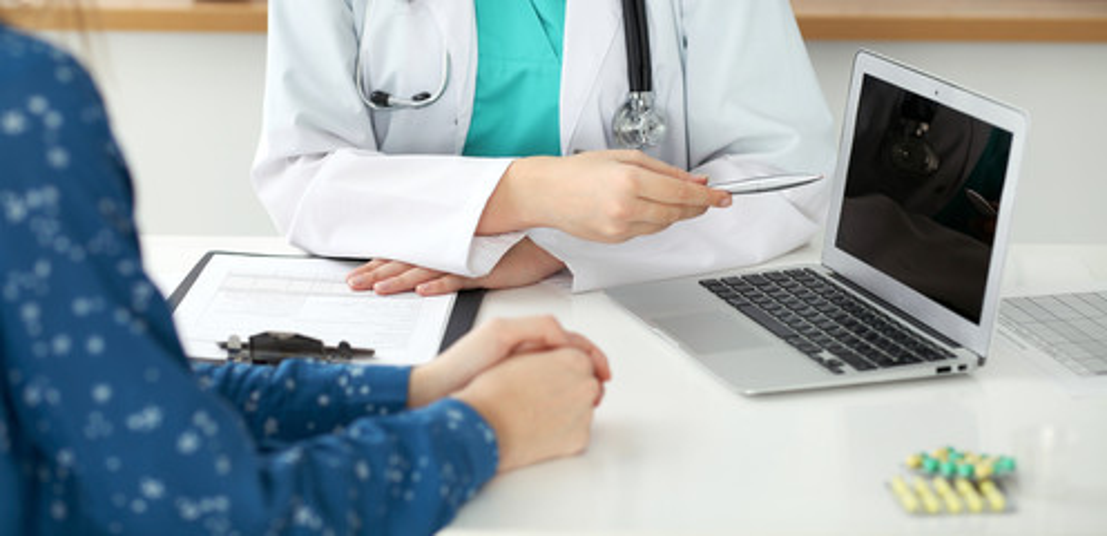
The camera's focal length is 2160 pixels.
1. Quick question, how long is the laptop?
Roughly 0.31m at its longest.
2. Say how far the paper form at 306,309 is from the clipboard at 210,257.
About 0.16m.
